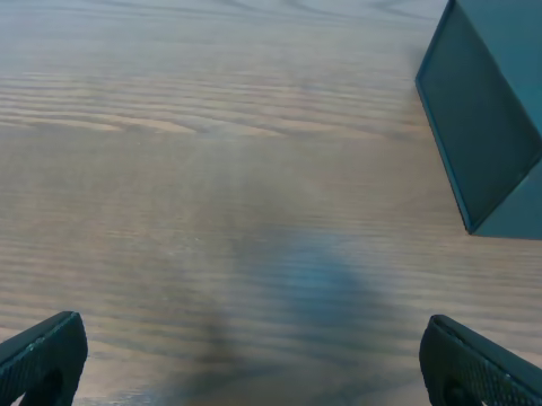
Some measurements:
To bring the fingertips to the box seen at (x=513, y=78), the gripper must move 16.0 centimeters right, 4.3 centimeters up and 16.2 centimeters forward.
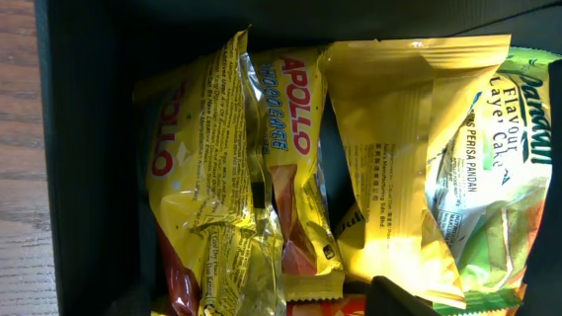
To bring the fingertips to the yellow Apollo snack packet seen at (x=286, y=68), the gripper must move 1.2 centimeters right, 5.7 centimeters up and 5.0 centimeters forward.
